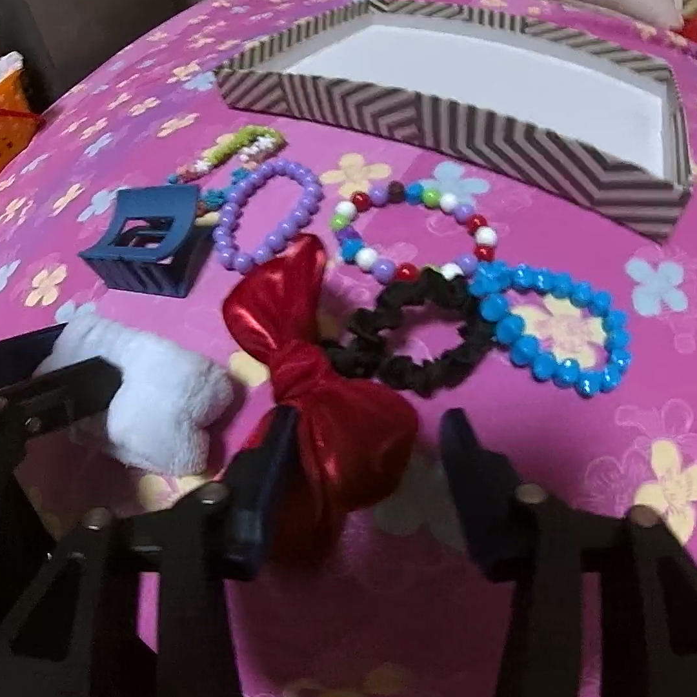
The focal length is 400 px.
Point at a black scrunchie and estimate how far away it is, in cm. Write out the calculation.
Pixel: (363, 359)
Endpoints: (378, 296), (451, 387)
Span in pixels = √((451 - 378)² + (387 - 296)²) = 117 px
Physical span ≈ 3.9 cm
Distance from the camera = focal length · physical span / span in pixels = 400 · 3.9 / 117 = 13.3 cm
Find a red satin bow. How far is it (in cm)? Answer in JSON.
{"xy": [356, 429], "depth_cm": 10.2}
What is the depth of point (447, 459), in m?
0.099
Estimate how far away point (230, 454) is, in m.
0.132
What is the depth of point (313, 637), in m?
0.094
